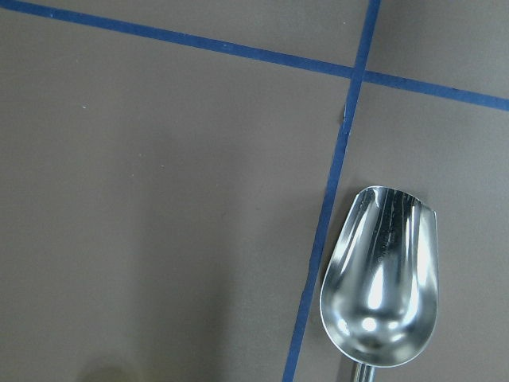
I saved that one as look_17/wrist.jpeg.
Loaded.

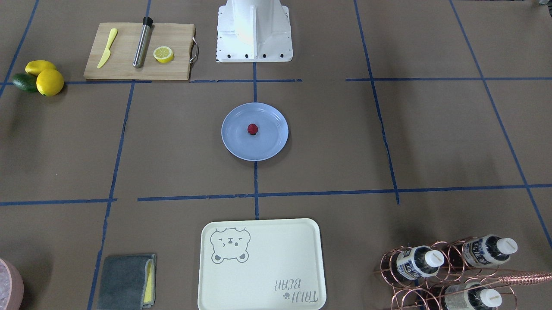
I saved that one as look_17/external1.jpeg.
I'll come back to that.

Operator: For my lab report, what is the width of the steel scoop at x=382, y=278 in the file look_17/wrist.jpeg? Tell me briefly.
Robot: 9.7 centimeters, roughly.
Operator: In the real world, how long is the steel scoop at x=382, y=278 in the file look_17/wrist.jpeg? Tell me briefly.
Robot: Roughly 15.4 centimeters.
